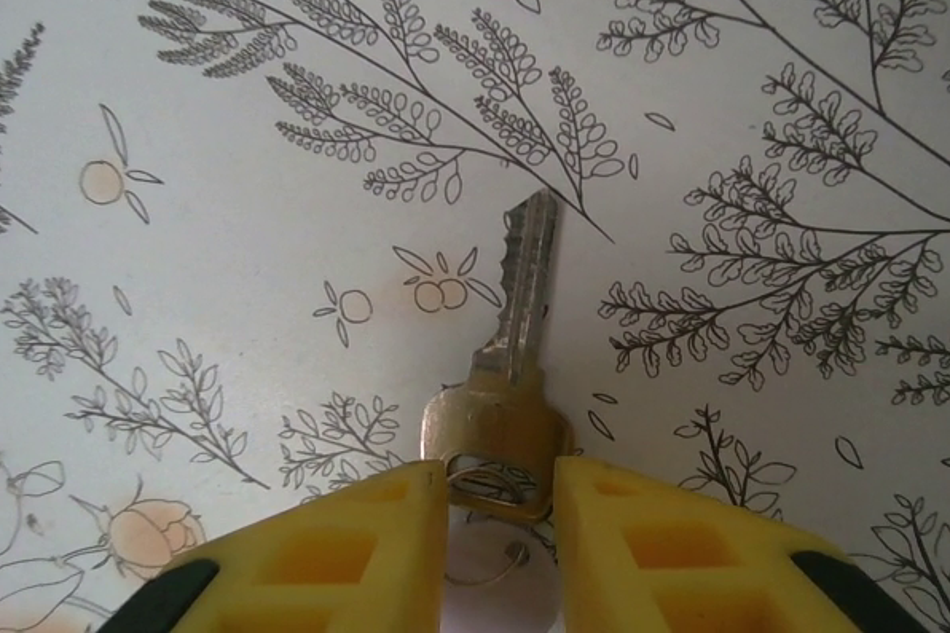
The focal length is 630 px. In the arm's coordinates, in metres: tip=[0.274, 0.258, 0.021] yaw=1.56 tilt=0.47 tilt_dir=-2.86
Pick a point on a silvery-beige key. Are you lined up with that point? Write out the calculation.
Silvery-beige key: pixel (493, 426)
Spot straight below the gripper: (506, 470)
Gap right in the picture ≈ -0.001 m
Gap up in the picture ≈ 0.007 m
Picture right, in the arm's axes = (cos(yaw), sin(yaw)) = (cos(1.56), sin(1.56)) = (0.011, 1.000)
Picture up, in the arm's axes = (-sin(yaw), cos(yaw)) = (-1.000, 0.011)
Move = gap right × picture right + gap up × picture up = -0.001 × (0.011, 1.000) + 0.007 × (-1.000, 0.011) = (-0.007, -0.001) m
New position = tip + move = (0.274, 0.258) + (-0.007, -0.001) = (0.267, 0.257) m
Length of the move = √((-0.007)² + (-0.001)²) = 0.007 m
Lined up (within 0.02 m)? 0.007 < 0.02, so yes
